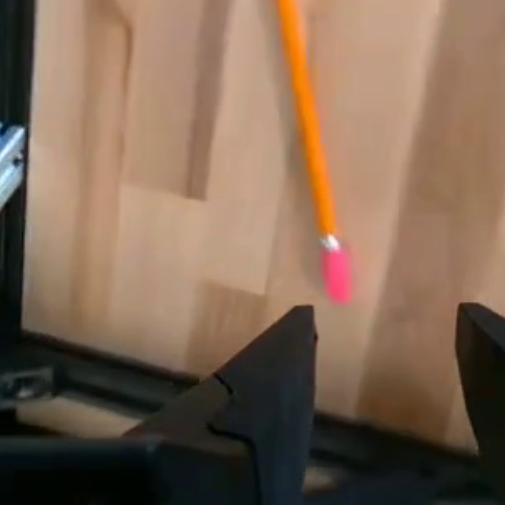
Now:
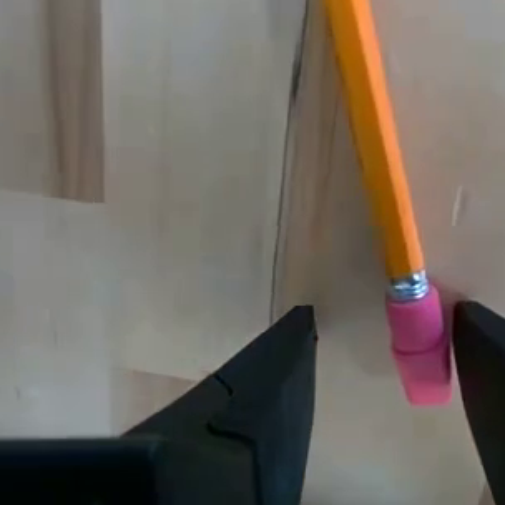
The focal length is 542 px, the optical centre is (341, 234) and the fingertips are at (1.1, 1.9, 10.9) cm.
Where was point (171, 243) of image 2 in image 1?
[232, 220]
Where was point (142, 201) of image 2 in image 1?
[222, 200]
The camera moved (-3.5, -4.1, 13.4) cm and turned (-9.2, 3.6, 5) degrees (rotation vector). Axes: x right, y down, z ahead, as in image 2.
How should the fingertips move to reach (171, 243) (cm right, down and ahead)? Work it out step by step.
Same point in image 1: (232, 220)
Lens distortion: small
With the camera's turn undone = (232, 220) rotated by (9.2, -3.6, -5) degrees = (189, 142)
Parallax in y = 142 - 243 = -101 px
Pixels from centre = 142 - 234 = -92 px
Depth = (focal length × move down - pixels from centre × move ahead) / parallax = (542 × (-4.1) - (-92) × 13.4) / (-101) = (-2222.2 - (-1232.8)) / (-101) = -989.4 / (-101) = 9.8 cm
Right of the camera = (x - centre x) × depth / focal length = (171 - 341) × 9.8 / 542 = -3.1 cm
Down from the camera = (y - centre y) × depth / focal length = (243 - 234) × 9.8 / 542 = 0.2 cm
Offset = (right, down, depth) - fingertips = (-3.1, 0.2, 9.8) - (1.1, 1.9, 10.9) = (-4.2, -1.7, -1.1) cm
If I closed now, would that point be between the fingertips? no
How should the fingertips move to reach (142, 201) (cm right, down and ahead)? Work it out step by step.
Same point in image 1: (222, 200)
Lens distortion: small
With the camera's turn undone = (222, 200) rotated by (9.2, -3.6, -5) degrees = (176, 122)
Parallax in y = 122 - 201 = -79 px
Pixels from centre = 122 - 234 = -112 px
Depth = (focal length × move down - pixels from centre × move ahead) / parallax = (542 × (-4.1) - (-112) × 13.4) / (-79) = (-2222.2 - (-1500.8)) / (-79) = -721.4 / (-79) = 9.1 cm
Right of the camera = (x - centre x) × depth / focal length = (142 - 341) × 9.1 / 542 = -3.3 cm
Down from the camera = (y - centre y) × depth / focal length = (201 - 234) × 9.1 / 542 = -0.6 cm
Offset = (right, down, depth) - fingertips = (-3.3, -0.6, 9.1) - (1.1, 1.9, 10.9) = (-4.4, -2.5, -1.8) cm
If I closed now, would that point be between the fingertips? no
